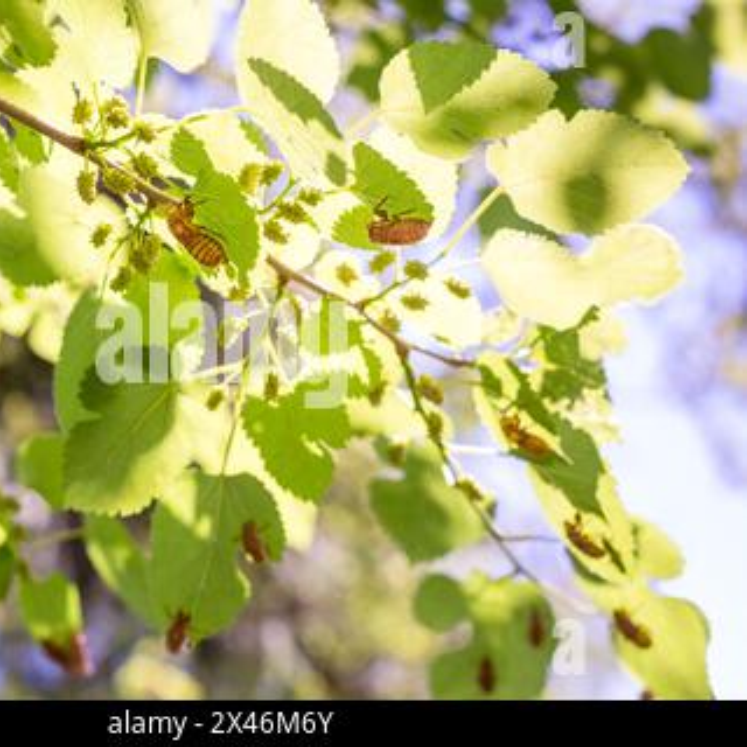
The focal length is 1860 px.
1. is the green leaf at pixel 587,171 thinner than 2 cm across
No.
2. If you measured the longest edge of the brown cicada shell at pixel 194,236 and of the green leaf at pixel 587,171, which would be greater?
green leaf
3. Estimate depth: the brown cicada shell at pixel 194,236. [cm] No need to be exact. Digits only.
61
